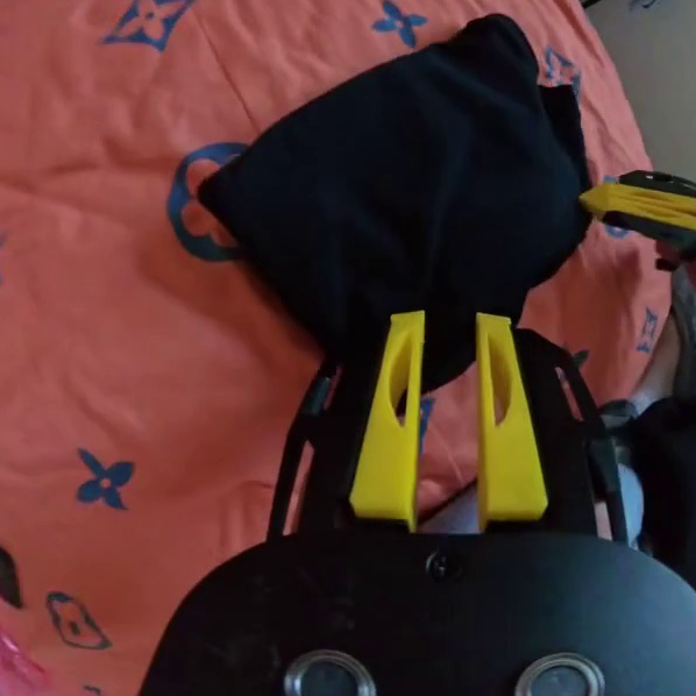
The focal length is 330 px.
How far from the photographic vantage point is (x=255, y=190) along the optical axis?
0.532 ft

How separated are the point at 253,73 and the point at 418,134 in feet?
0.374

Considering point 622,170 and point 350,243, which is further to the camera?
point 622,170

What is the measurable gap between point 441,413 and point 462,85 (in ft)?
0.742

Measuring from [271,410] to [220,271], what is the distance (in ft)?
0.273

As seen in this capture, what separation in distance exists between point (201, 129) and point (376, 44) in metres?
0.136

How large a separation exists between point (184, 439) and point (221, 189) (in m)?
0.140

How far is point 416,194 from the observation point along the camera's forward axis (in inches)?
6.84

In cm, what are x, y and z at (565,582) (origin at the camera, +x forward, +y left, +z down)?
(3.9, -3.3, 4.1)

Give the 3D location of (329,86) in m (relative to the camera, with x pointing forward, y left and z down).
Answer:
(0.173, 0.022, -0.166)

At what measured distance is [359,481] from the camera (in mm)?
73

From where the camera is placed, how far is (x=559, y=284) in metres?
0.235

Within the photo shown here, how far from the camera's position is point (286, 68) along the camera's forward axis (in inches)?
6.42

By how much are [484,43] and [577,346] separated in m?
0.273

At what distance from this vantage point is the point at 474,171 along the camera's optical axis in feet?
0.587

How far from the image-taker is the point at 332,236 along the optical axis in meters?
0.172

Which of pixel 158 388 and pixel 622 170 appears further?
pixel 622 170

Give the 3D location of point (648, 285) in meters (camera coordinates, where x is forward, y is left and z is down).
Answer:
(0.281, -0.364, -0.071)

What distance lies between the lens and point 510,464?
0.218ft

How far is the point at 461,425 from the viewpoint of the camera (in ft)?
0.733
